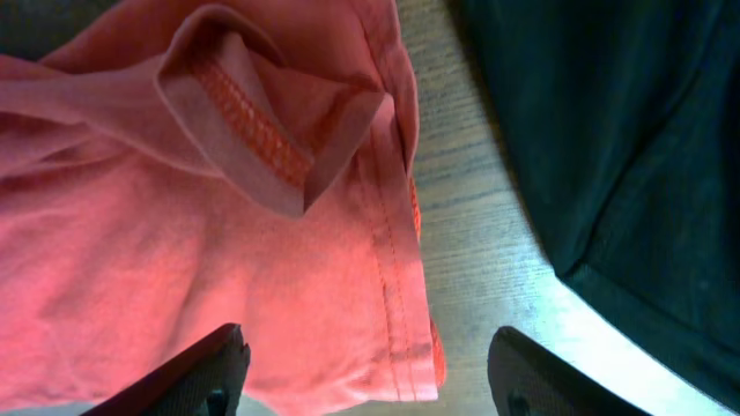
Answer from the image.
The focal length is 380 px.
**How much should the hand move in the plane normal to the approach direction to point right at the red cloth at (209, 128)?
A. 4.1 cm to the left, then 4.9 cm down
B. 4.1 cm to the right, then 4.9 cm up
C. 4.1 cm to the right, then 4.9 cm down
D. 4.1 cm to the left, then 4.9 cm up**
D. 4.1 cm to the left, then 4.9 cm up

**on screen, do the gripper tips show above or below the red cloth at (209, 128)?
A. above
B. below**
B. below

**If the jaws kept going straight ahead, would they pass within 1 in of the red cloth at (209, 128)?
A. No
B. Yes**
A. No

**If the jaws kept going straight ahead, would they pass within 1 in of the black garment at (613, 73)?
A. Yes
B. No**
B. No

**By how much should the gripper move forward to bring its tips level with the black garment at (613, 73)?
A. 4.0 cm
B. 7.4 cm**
A. 4.0 cm

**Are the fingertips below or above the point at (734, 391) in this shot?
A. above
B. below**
A. above

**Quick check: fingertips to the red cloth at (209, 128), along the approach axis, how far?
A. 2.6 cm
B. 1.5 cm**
A. 2.6 cm

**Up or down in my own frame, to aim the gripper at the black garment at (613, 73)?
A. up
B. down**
A. up

